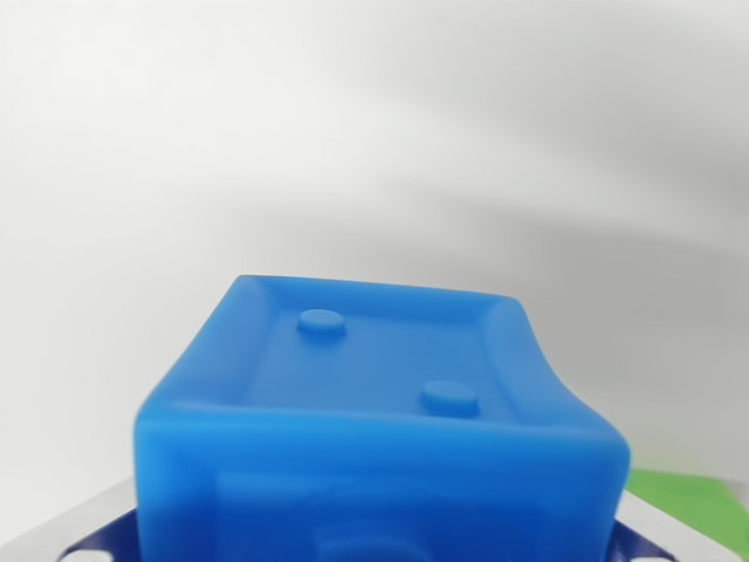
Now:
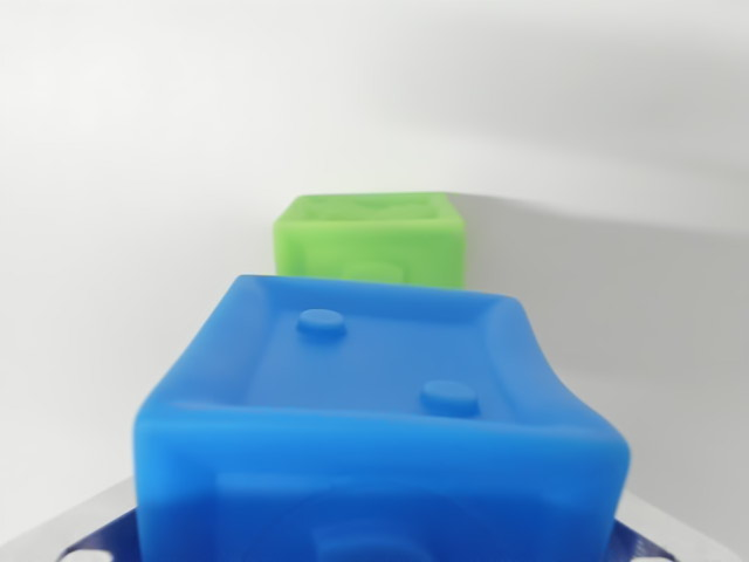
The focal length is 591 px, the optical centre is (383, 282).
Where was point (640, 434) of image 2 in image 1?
out of view
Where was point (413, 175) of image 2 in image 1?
[704, 466]
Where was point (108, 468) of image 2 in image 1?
out of view
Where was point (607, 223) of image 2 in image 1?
out of view
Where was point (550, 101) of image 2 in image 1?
out of view
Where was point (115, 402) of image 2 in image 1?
out of view
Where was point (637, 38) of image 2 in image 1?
out of view
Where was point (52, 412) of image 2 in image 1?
out of view
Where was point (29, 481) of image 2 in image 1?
out of view
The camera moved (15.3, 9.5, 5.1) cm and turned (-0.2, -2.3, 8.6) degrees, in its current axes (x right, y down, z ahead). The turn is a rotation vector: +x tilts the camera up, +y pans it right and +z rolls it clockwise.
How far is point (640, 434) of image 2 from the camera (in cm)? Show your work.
Match in image 1: out of view, so can't triangulate
Depth: about 23.6 cm
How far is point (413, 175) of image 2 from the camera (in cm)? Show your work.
Match in image 1: (704, 466)
Lens distortion: small
Without the rotation = (704, 466) rotated by (0.2, 2.3, -8.6) degrees = (760, 415)
Shift in x = 760 - 413 = 347 px
Pixels from centre = 760 - 383 = 377 px
Depth = (focal length * move right - pixels from centre * move ahead) / shift = (591 * 15.3 - 377 * 5.1) / 347 = (9042.3 - 1922.7) / 347 = 7119.6 / 347 = 20.5 cm
